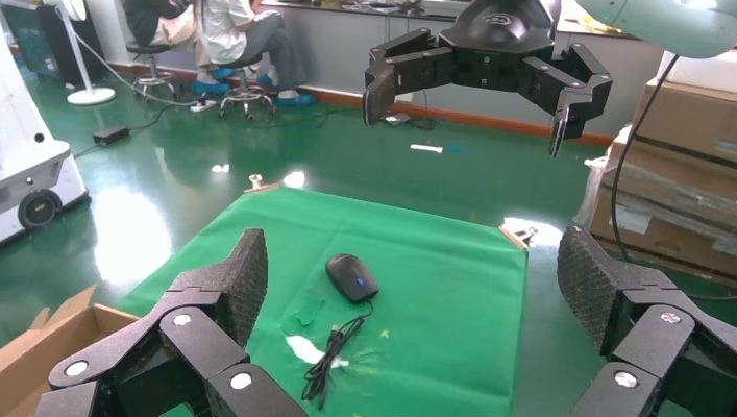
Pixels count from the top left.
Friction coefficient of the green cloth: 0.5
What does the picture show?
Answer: A robot's grippers are around a green cloth with a black wired mouse on it, in a room with a glossy green floor.
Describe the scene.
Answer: A black wired computer mouse lies on a green cloth, with black robot gripper fingers reaching in from both lower corners and another gripper hanging at the top. The floor is a shiny green, and there are cardboard boxes at the left and right. In the background, people sit on stools by a long counter.
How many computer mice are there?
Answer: One mouse.
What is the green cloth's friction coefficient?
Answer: The green cloth's friction coefficient is 0.5.
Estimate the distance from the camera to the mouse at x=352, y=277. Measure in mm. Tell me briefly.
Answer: 723 millimetres, roughly.
